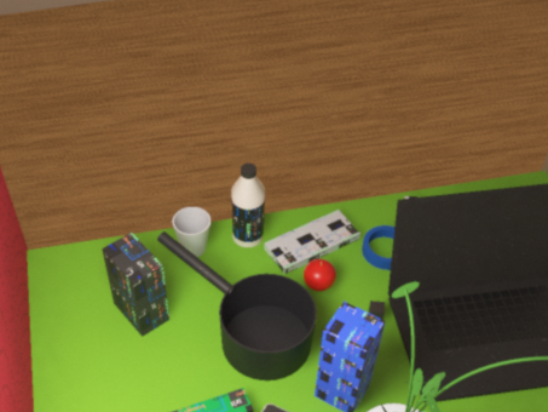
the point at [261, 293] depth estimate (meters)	1.43
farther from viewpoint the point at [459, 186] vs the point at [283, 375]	point at [459, 186]
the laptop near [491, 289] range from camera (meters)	1.49
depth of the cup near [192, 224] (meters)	1.55
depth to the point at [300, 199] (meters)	2.88
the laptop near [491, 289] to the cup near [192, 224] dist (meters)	0.60
